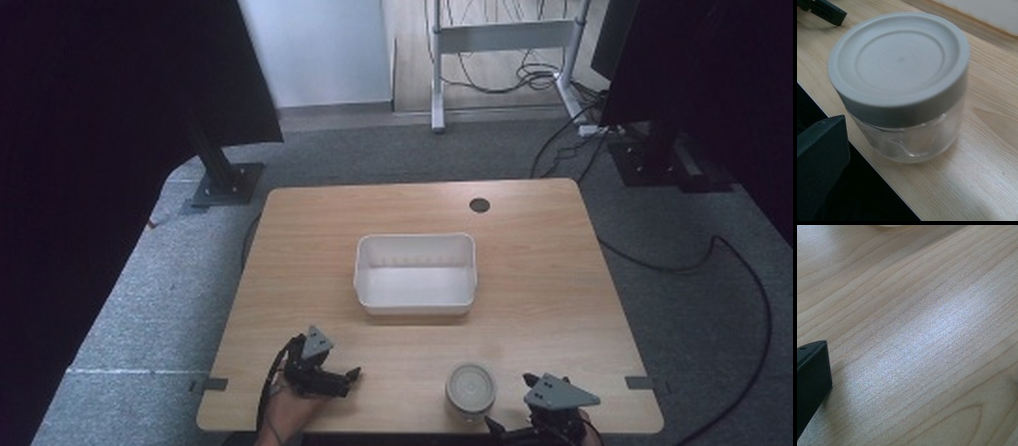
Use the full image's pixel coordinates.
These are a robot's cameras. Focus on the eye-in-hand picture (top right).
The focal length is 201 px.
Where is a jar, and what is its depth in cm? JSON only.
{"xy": [900, 88], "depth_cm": 10.4}
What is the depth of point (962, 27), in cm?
26.7
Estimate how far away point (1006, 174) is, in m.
0.15
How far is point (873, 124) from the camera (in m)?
0.10
